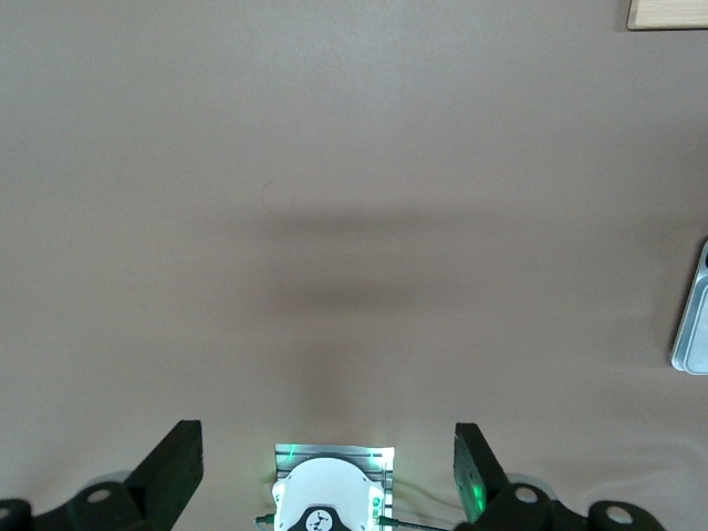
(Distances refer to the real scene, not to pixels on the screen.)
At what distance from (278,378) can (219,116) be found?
381 millimetres

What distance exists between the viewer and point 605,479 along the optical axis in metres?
0.706

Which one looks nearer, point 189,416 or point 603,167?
point 603,167

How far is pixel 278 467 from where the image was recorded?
0.717 m

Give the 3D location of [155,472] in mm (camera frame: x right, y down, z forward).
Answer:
(-55, 55, 116)

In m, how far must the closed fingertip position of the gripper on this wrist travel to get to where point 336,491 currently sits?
0.560

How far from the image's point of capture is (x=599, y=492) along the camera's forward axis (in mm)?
716

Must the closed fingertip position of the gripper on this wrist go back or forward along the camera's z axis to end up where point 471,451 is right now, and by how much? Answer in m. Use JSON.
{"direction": "back", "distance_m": 0.038}

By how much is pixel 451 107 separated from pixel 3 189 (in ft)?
1.942

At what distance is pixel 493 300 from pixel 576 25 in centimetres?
34.6

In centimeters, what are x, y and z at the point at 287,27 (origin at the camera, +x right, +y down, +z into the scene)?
(-8.1, -28.0, 48.9)

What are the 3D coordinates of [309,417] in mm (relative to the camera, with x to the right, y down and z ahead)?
(-77, 234, 678)

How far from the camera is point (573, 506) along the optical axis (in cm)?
72.8

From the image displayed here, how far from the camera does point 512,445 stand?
686 millimetres

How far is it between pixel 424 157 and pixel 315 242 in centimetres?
17.9

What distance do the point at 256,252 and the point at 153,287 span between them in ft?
0.530

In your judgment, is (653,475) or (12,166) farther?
(653,475)

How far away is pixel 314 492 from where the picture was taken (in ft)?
2.125

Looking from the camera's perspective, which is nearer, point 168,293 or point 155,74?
point 155,74

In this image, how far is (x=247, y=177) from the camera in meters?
0.550

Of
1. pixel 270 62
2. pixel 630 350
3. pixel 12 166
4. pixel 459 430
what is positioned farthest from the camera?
pixel 630 350

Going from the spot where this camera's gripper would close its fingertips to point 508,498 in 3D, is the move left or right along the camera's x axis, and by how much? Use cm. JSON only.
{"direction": "right", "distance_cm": 4.7}

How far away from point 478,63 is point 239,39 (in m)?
0.280

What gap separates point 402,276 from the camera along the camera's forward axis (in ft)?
1.941

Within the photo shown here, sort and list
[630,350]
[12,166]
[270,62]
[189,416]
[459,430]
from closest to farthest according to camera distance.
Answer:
[459,430] < [270,62] < [12,166] < [630,350] < [189,416]

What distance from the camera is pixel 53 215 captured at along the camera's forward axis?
575 mm

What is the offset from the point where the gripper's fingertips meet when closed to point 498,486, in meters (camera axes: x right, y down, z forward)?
(0.048, -0.005, -0.051)
